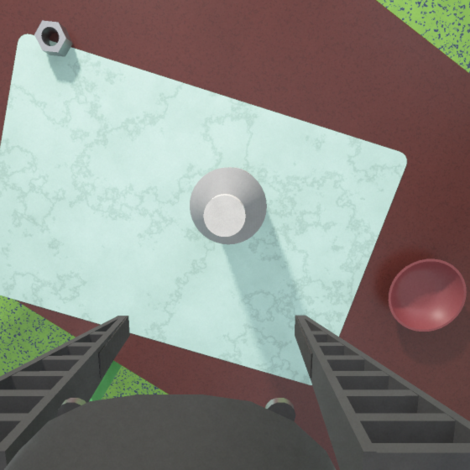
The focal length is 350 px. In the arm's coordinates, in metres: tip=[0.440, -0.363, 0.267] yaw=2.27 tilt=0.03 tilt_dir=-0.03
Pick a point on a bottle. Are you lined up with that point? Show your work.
Bottle: at (227, 206)
Where the gripper would land: (228, 239)
Error right in the picture ≈ 0.001 m
Error up in the picture ≈ 0.034 m
Picture right, in the arm's axes = (cos(yaw), sin(yaw)) = (cos(2.27), sin(2.27)) = (-0.644, 0.765)
Picture up, in the arm's axes = (-sin(yaw), cos(yaw)) = (-0.765, -0.644)
Move = error right × picture right + error up × picture up = 0.001 × (-0.644, 0.765) + 0.034 × (-0.765, -0.644) = (-0.027, -0.021) m
Target = tip + move = (0.440, -0.363) + (-0.027, -0.021) = (0.413, -0.384) m
Length of the move = √((-0.027)² + (-0.021)²) = 0.034 m
Lined up (within 0.02 m)? 0.034 ≥ 0.02, so no
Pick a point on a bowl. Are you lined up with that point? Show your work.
Bowl: at (427, 295)
Where the gripper would land: (228, 239)
Error right in the picture ≈ 0.258 m
Error up in the picture ≈ -0.108 m
Picture right, in the arm's axes = (cos(yaw), sin(yaw)) = (cos(2.27), sin(2.27)) = (-0.644, 0.765)
Picture up, in the arm's axes = (-sin(yaw), cos(yaw)) = (-0.765, -0.644)
Move = error right × picture right + error up × picture up = 0.258 × (-0.644, 0.765) + (-0.108) × (-0.765, -0.644) = (-0.084, 0.267) m
Target = tip + move = (0.440, -0.363) + (-0.084, 0.267) = (0.356, -0.096) m
Length of the move = √((-0.084)² + 0.267²) = 0.280 m
Lined up (within 0.02 m)? 0.280 ≥ 0.02, so no
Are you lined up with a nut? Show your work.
Nut: at (45, 36)
Where the gripper would land: (228, 239)
Error right in the picture ≈ -0.219 m
Error up in the picture ≈ 0.215 m
Picture right, in the arm's axes = (cos(yaw), sin(yaw)) = (cos(2.27), sin(2.27)) = (-0.644, 0.765)
Picture up, in the arm's axes = (-sin(yaw), cos(yaw)) = (-0.765, -0.644)
Move = error right × picture right + error up × picture up = -0.219 × (-0.644, 0.765) + 0.215 × (-0.765, -0.644) = (-0.023, -0.306) m
Target = tip + move = (0.440, -0.363) + (-0.023, -0.306) = (0.417, -0.669) m
Length of the move = √((-0.023)² + (-0.306)²) = 0.307 m
Lined up (within 0.02 m)? 0.307 ≥ 0.02, so no
